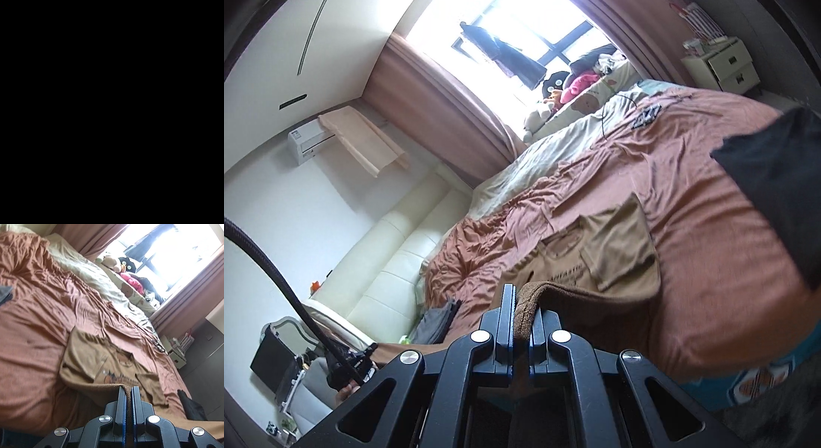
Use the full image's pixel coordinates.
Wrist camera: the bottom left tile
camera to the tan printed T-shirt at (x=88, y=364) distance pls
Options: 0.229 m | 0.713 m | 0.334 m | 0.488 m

0.488 m

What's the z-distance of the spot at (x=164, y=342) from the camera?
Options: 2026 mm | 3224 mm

2026 mm

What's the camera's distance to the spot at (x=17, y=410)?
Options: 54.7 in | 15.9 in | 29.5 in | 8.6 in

8.6 in

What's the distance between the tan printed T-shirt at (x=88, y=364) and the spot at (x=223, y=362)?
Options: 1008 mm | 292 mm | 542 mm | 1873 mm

1873 mm

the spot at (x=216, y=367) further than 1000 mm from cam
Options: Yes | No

Yes

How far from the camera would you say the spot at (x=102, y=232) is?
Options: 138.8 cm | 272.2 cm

138.8 cm

